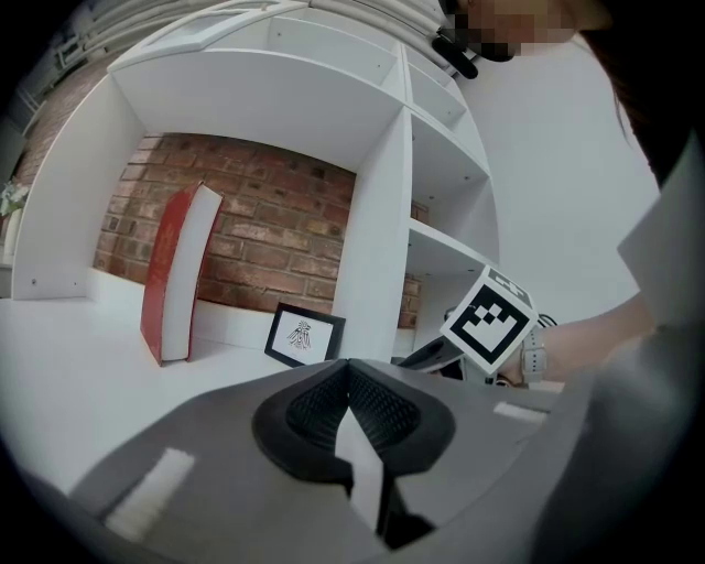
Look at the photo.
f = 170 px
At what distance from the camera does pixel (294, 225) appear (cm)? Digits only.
43.7

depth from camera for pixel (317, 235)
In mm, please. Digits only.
463

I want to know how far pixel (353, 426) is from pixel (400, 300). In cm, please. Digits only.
15.9

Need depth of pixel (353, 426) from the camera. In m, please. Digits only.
0.155

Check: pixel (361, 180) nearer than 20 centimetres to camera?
No

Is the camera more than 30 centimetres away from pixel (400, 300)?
No

